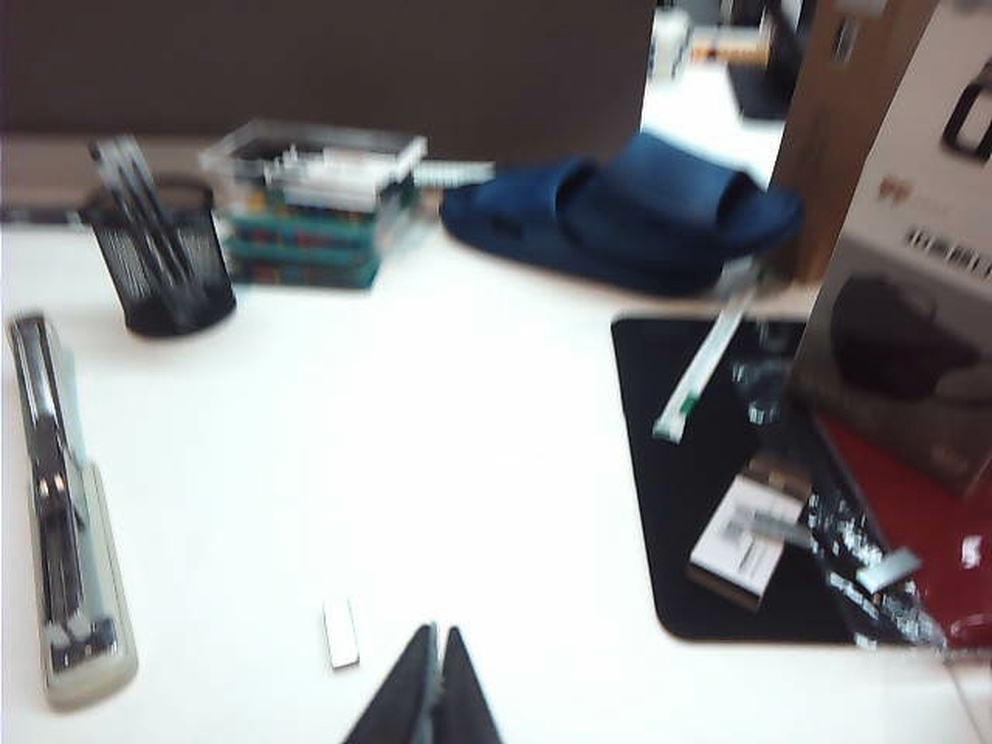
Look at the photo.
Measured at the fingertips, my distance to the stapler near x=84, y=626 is 0.316 m.
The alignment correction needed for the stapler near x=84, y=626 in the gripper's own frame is 0.193 m to the left and 0.196 m down.
